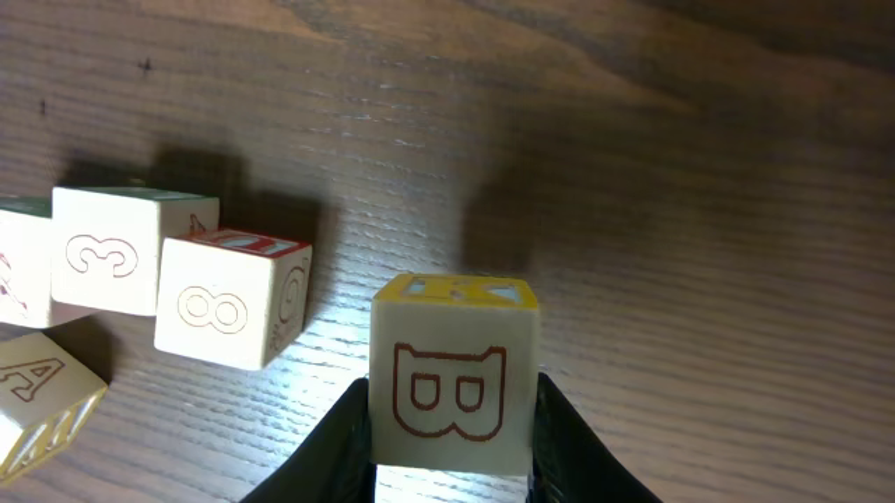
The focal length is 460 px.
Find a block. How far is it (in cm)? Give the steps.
Position in the image: (455, 326)
Opposite edges: (369, 368), (536, 378)
Span in the image = sqrt((536 - 369)**2 + (378 - 368)**2) = 167 px
Physical span ~ 3.0 cm
Depth = focal length * physical span / span in the image = 460 * 3.0 / 167 = 8.3 cm
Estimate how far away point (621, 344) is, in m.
0.136
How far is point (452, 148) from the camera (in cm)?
13.3
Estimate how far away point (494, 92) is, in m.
0.130
